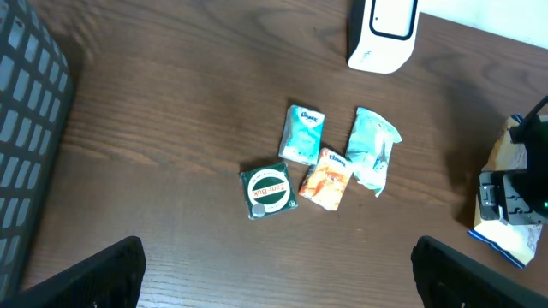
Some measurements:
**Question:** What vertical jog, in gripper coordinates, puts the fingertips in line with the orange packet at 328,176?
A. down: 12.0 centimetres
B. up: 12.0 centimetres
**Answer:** A. down: 12.0 centimetres

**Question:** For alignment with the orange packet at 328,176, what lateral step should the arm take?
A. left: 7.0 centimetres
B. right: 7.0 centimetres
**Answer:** B. right: 7.0 centimetres

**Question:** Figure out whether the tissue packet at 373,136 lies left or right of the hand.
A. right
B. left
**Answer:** A. right

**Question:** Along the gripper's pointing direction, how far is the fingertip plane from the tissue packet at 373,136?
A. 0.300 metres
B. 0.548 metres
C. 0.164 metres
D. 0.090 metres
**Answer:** A. 0.300 metres

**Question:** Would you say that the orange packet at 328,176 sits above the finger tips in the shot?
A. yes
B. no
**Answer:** A. yes

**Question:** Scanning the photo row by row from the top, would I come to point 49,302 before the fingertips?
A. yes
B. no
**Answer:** B. no

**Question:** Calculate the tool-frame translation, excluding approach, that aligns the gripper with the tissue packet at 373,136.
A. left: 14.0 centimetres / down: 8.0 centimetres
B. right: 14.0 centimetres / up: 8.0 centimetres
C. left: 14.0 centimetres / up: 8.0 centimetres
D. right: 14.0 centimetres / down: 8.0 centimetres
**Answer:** D. right: 14.0 centimetres / down: 8.0 centimetres

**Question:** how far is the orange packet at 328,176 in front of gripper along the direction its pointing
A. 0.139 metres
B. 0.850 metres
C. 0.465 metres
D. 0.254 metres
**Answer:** D. 0.254 metres

